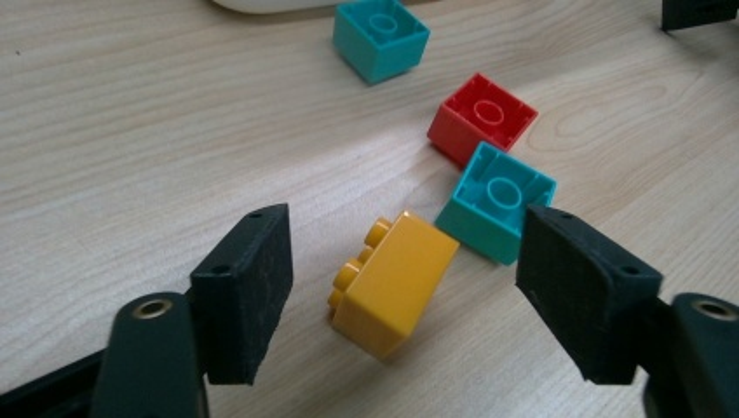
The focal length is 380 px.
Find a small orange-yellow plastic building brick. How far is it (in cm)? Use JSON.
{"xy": [393, 283], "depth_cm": 9.8}
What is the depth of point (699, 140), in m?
0.212
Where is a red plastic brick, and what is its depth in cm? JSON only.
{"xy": [481, 119], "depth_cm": 15.0}
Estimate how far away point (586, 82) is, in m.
0.218
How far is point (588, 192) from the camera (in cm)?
17.2
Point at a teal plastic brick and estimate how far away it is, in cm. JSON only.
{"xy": [495, 201], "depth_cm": 13.0}
